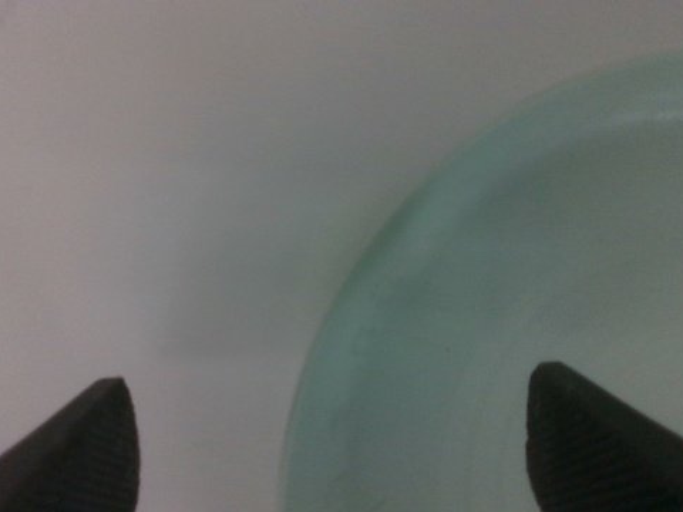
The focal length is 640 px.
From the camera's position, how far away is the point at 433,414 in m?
0.151

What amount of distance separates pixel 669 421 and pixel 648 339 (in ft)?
0.066

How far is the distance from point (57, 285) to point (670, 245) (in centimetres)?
14.5

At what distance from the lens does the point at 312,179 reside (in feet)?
0.496

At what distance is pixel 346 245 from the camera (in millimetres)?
151

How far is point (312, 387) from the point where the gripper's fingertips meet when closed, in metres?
0.030

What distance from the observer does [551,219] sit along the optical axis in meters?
0.157

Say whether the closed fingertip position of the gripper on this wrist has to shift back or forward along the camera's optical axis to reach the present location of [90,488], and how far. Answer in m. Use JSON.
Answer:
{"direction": "back", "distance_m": 0.023}

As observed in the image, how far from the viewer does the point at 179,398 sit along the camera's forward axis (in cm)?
14.5

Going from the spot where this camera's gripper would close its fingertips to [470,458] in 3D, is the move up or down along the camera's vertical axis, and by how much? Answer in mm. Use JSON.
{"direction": "down", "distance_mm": 18}

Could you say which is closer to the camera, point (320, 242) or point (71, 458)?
point (71, 458)

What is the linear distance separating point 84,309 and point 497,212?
0.098 meters

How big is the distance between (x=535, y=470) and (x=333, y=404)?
4.9 centimetres

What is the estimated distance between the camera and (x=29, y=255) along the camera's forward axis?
0.143 metres

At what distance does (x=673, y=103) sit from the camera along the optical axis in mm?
162

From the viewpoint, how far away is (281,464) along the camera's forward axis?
0.146 m

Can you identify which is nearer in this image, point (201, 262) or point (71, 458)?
point (71, 458)

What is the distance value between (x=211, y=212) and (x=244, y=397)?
4.3 cm

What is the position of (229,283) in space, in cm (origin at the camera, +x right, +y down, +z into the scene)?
(-2.6, 0.6, 14.8)

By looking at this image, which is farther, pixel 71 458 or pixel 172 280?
pixel 172 280

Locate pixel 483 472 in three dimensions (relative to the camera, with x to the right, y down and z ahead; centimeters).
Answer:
(3.3, 5.1, 15.1)

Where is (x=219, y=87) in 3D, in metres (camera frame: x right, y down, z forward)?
(-0.028, -0.039, 0.150)

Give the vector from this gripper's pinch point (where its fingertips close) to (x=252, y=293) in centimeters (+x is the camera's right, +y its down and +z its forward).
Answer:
(-2.1, -2.0, 2.9)

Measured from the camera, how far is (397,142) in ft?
0.504

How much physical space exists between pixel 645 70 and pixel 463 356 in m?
0.084
